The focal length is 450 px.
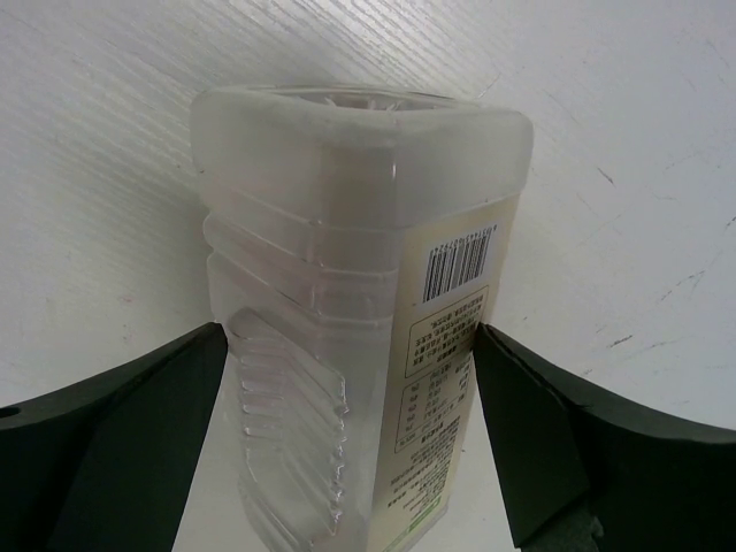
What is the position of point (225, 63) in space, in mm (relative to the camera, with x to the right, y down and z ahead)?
(-50, -78, 158)

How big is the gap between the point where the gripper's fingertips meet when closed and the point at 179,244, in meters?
0.089

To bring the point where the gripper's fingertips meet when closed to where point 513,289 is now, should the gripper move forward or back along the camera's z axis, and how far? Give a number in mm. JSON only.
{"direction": "forward", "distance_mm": 70}

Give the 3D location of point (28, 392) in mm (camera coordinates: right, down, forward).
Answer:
(-165, 53, 216)

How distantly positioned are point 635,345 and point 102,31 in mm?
282

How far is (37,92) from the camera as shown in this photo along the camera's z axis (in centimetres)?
15.6

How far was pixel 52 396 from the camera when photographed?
8.6cm

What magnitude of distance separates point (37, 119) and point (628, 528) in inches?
8.13

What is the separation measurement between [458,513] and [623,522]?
0.263 meters

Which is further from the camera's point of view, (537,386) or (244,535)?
(244,535)

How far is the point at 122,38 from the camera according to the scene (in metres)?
0.151

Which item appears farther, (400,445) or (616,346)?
(616,346)

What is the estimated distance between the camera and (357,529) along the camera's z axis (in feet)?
0.500

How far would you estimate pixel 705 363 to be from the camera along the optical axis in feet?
0.853

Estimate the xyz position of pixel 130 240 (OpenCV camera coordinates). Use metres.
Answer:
(-0.099, -0.017, 0.186)

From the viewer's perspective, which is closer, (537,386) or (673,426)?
(673,426)

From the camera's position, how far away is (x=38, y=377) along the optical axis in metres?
0.213

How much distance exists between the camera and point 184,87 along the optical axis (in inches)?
6.32

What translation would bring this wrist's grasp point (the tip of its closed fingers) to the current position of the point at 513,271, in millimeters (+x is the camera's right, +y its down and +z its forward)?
(76, -22, 66)

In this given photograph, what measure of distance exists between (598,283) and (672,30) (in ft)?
0.363

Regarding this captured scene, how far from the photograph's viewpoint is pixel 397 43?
0.162 m

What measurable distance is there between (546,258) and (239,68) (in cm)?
15.6

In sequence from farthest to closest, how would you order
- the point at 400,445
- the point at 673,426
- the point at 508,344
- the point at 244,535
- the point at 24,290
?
the point at 244,535, the point at 24,290, the point at 400,445, the point at 508,344, the point at 673,426

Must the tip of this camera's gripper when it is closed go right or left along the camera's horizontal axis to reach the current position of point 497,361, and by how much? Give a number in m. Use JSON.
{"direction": "right", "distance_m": 0.042}

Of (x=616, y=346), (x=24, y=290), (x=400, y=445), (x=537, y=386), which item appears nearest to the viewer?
(x=537, y=386)

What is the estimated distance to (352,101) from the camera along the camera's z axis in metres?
0.151

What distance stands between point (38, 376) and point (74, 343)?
1.10 inches
